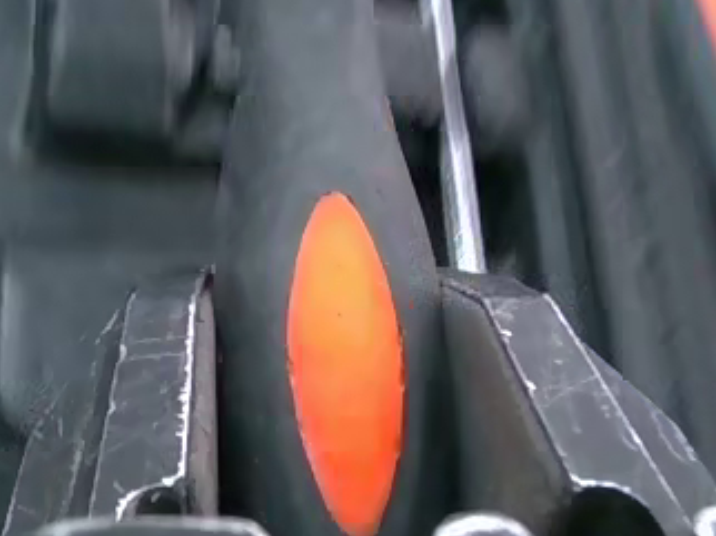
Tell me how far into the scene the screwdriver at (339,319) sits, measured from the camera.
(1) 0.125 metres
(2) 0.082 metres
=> 2
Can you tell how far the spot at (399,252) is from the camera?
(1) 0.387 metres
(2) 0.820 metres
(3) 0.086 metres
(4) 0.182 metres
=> 3
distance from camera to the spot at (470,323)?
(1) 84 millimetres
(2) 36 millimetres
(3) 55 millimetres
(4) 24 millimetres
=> 1
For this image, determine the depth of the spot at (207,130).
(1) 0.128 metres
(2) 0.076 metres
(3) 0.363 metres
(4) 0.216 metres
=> 1
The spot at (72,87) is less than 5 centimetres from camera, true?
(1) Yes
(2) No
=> 2
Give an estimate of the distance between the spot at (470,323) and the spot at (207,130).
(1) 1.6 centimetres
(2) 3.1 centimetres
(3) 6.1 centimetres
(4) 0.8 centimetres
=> 3
